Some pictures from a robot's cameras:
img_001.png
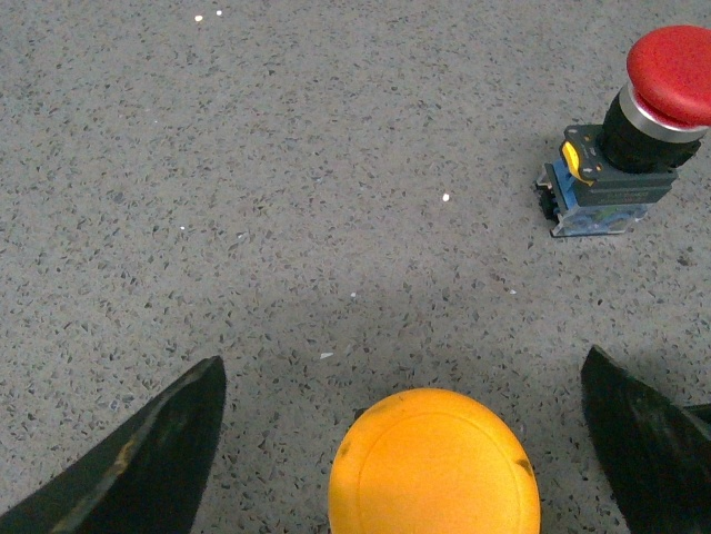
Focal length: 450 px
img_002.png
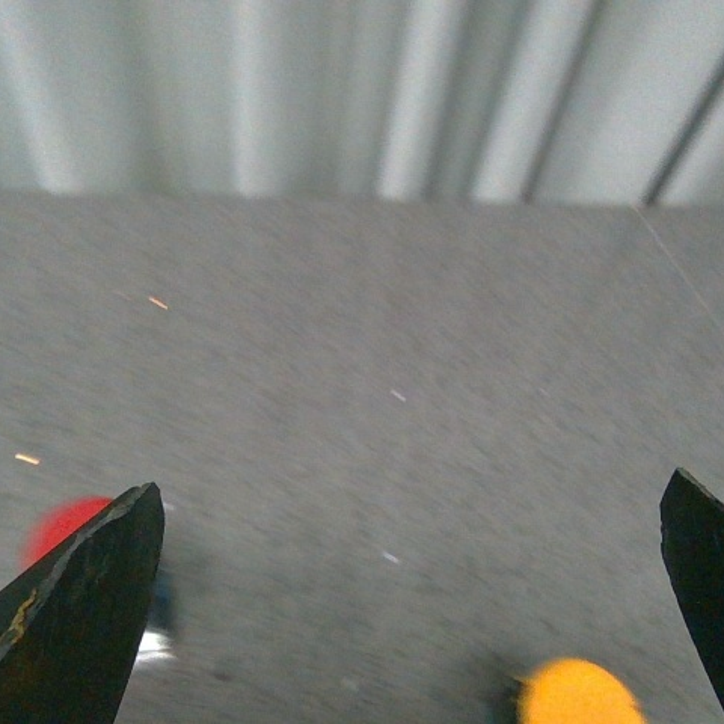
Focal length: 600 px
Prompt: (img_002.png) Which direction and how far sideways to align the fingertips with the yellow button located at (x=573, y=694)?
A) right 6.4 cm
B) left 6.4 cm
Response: A) right 6.4 cm

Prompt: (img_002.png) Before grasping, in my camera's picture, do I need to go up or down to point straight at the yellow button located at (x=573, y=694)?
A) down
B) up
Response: A) down

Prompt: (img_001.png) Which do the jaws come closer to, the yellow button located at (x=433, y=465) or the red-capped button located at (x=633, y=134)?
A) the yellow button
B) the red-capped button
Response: A) the yellow button

